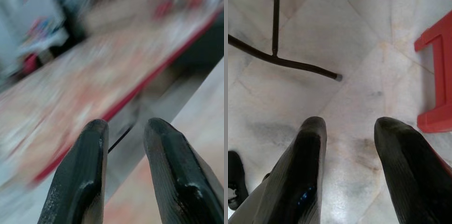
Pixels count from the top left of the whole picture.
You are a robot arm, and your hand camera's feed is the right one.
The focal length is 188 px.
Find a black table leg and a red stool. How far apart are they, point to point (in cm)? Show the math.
Black table leg: at (256, 51), depth ≈ 50.4 cm
Red stool: at (448, 70), depth ≈ 52.4 cm
Gap across the image ≈ 53.3 cm
Depth gap = 52.4 - 50.4 = 2.0 cm
Total distance = √(gap across the image² + depth gap²) = √(53.3² + 2.0²) = 53.3 cm
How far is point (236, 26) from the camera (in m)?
0.731
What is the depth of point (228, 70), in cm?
70.5
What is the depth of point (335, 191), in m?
0.633
